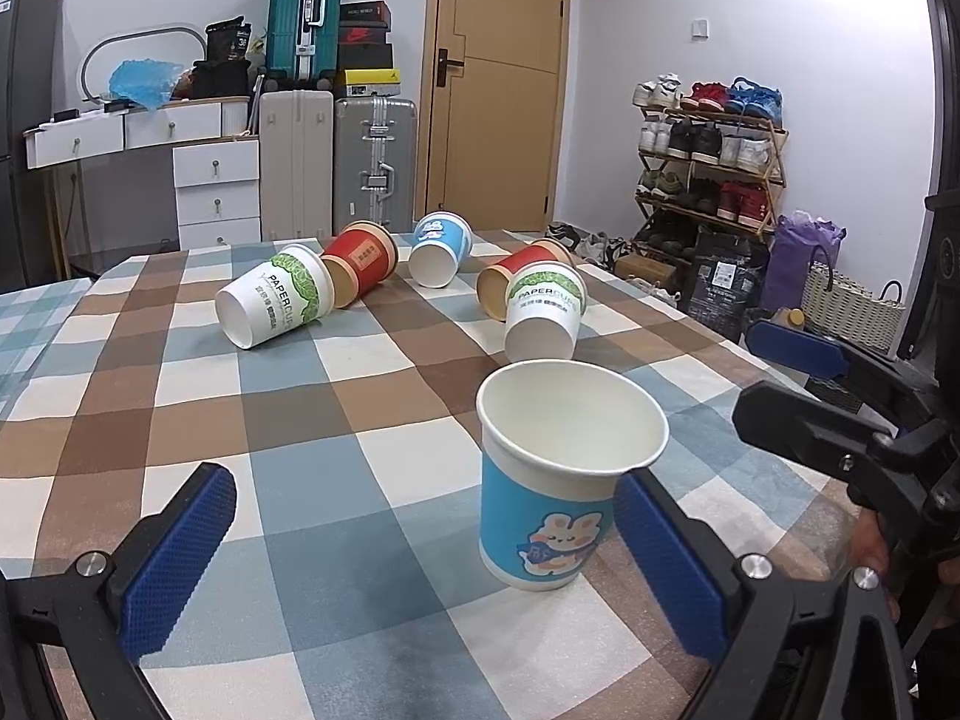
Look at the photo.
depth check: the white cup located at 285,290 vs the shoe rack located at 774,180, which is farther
the shoe rack
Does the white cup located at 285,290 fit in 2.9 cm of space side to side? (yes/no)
no
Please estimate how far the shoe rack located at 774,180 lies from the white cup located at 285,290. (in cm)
189.7 cm
